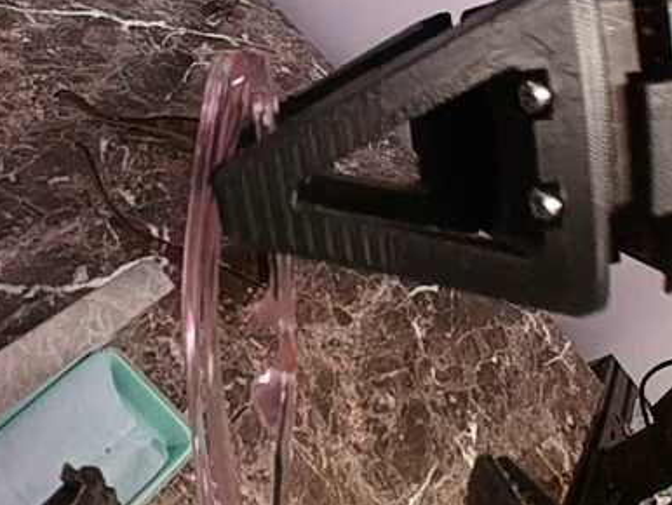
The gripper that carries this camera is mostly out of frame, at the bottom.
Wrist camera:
Give me the depth of the light blue cloth at 79,424.
A) 0.244 m
B) 0.407 m
Answer: A)
Is it a move to the right to line the TCP up with the light blue cloth at 79,424?
A) Yes
B) No
Answer: B)
